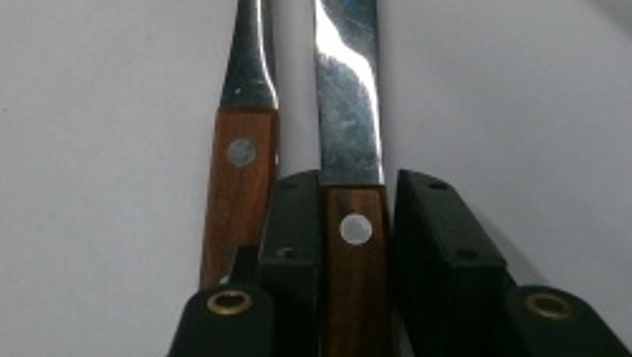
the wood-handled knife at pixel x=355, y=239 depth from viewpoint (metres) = 0.088
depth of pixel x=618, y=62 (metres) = 0.120
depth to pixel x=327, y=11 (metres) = 0.105
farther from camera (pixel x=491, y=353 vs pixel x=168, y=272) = pixel x=168, y=272
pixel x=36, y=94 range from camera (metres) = 0.122
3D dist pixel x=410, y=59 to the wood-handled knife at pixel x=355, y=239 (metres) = 0.051
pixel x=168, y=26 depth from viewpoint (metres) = 0.126
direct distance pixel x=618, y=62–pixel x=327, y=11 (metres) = 0.065
